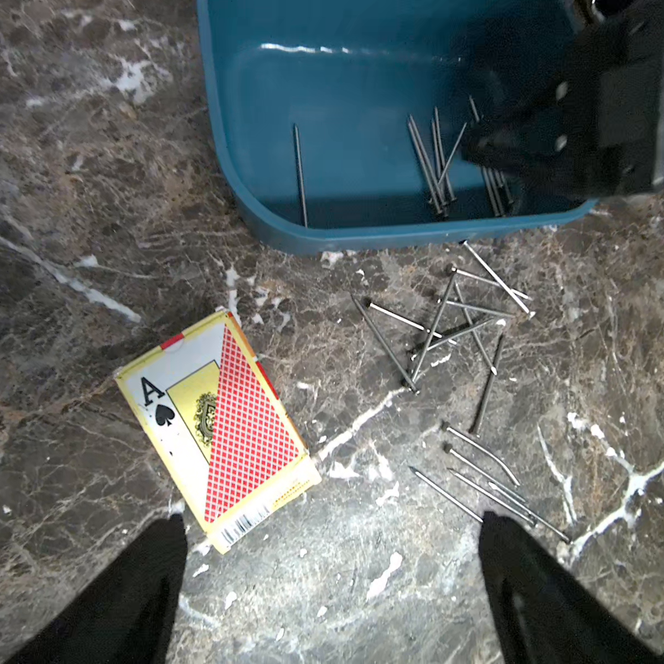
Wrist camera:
Operator: How much length does the playing-card box have?
Robot: 104 millimeters
Operator: distance from camera to the playing-card box?
Robot: 201 millimeters
